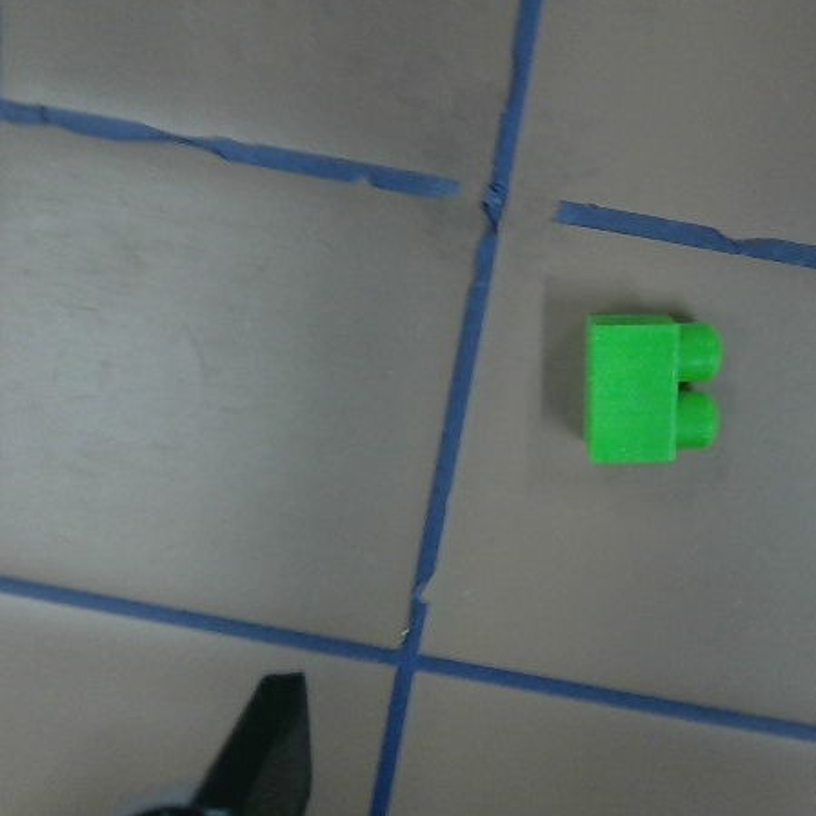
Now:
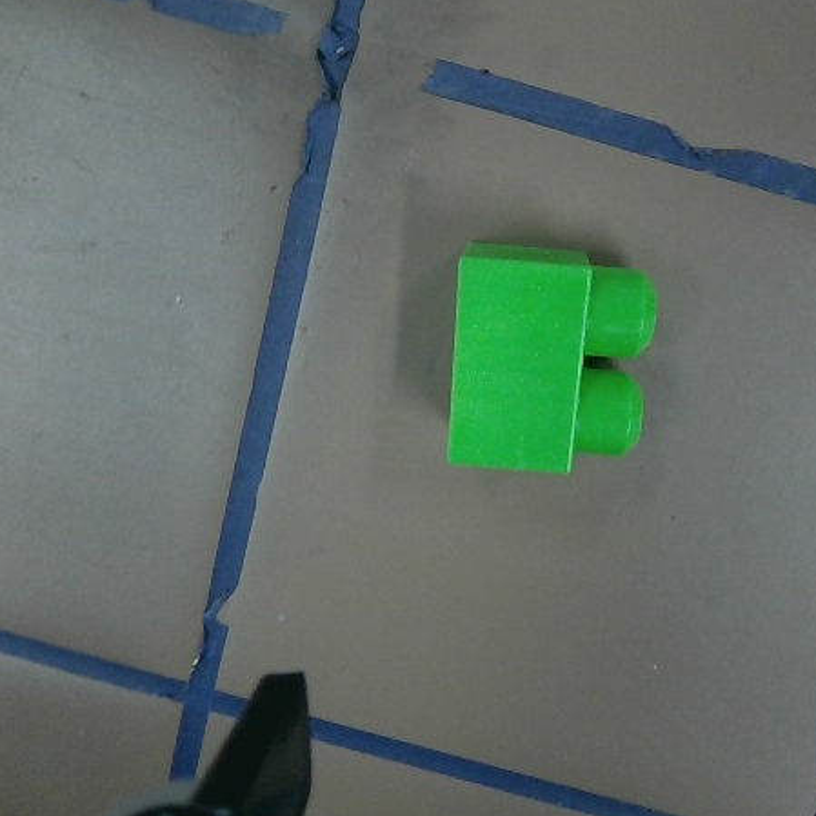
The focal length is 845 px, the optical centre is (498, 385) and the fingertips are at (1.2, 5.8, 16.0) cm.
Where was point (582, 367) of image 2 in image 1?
[677, 390]
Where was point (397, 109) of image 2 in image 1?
[535, 234]
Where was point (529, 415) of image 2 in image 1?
[643, 425]
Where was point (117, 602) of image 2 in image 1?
[347, 594]
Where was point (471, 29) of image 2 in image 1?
[581, 180]
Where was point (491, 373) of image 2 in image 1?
[616, 399]
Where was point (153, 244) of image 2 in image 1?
[373, 337]
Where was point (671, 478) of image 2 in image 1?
[739, 461]
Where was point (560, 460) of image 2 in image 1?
[667, 454]
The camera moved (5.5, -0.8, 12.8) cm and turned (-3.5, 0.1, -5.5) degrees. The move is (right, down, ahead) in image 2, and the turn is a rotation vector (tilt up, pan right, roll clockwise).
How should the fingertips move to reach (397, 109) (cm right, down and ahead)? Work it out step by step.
Same point in image 1: (535, 234)
Lens distortion: small
Without the rotation = (535, 234) rotated by (3.5, -0.1, 5.5) degrees = (551, 184)
Disparity in x = 551 - 397 = 154 px
Pixels from centre = 551 - 498 = 53 px
Depth = (focal length · move right - pixels from centre · move ahead) / disparity = (845 · 5.5 - 53 · 12.8) / 154 = (4647.5 - 678.4) / 154 = 3969.1 / 154 = 25.8 cm
Right of the camera = (x - centre x) · depth / focal length = (397 - 498) · 25.8 / 845 = -3.1 cm
Down from the camera = (y - centre y) · depth / focal length = (109 - 385) · 25.8 / 845 = -8.4 cm
Offset = (right, down, depth) - fingertips = (-3.1, -8.4, 25.8) - (1.2, 5.8, 16.0) = (-4.3, -14.2, 9.8) cm
If I closed now, would that point be between the fingertips? no
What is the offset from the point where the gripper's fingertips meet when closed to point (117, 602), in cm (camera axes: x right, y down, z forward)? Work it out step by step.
Same point in image 1: (347, 594)
Lens distortion: small
Without the rotation = (347, 594) rotated by (3.5, -0.1, 5.5) degrees = (331, 525)
Disparity in x = 331 - 117 = 214 px
Pixels from centre = 331 - 498 = -167 px
Depth = (focal length · move right - pixels from centre · move ahead) / disparity = (845 · 5.5 - (-167) · 12.8) / 214 = (4647.5 - (-2137.6)) / 214 = 6785.1 / 214 = 31.7 cm
Right of the camera = (x - centre x) · depth / focal length = (117 - 498) · 31.7 / 845 = -14.3 cm
Down from the camera = (y - centre y) · depth / focal length = (602 - 385) · 31.7 / 845 = 8.1 cm
Offset = (right, down, depth) - fingertips = (-14.3, 8.1, 31.7) - (1.2, 5.8, 16.0) = (-15.5, 2.3, 15.7) cm
If I closed now, would that point be between the fingertips? no
